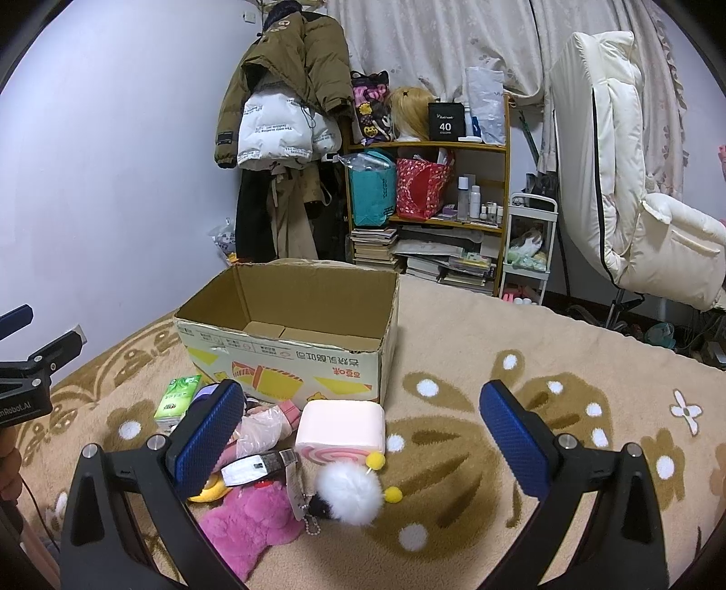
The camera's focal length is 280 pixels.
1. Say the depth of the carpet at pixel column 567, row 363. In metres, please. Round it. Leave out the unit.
0.32
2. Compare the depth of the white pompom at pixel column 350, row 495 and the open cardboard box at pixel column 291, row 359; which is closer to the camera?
white pompom
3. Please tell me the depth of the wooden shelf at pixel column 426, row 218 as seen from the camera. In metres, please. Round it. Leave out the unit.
1.09
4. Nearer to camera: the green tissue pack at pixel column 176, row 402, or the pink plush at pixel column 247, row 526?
pink plush
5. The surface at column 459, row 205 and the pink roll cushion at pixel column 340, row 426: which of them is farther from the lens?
surface at column 459, row 205
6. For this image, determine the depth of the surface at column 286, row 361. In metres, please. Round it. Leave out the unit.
0.25
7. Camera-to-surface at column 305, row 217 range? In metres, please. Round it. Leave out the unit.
1.23
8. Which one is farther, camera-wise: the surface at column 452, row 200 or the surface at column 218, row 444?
surface at column 452, row 200
